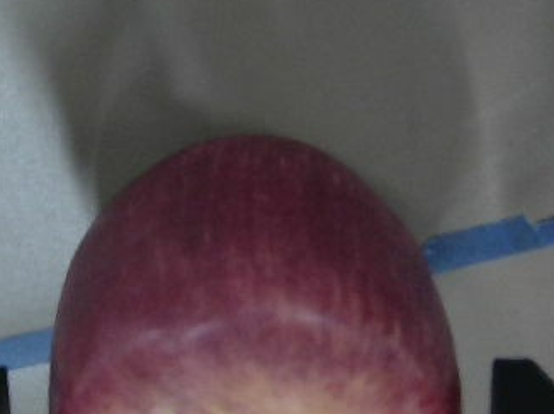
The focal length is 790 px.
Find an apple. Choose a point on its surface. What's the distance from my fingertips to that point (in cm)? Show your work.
Where the fingertips would meet: at (245, 380), depth ~ 16.0 cm
Apple: at (254, 352), depth ~ 12.2 cm
Ahead = object depth - fingertip depth = 12.2 - 16.0 = -3.8 cm
Right of the fingertips ~ -0.1 cm
Down from the fingertips ~ -1.8 cm
Straight-line distance = sqrt(ahead**2 + right**2 + down**2) = sqrt((-3.8)**2 + (-0.1)**2 + (-1.8)**2) = 4.2 cm
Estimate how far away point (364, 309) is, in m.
0.126
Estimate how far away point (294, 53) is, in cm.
16.1
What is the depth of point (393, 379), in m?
0.124
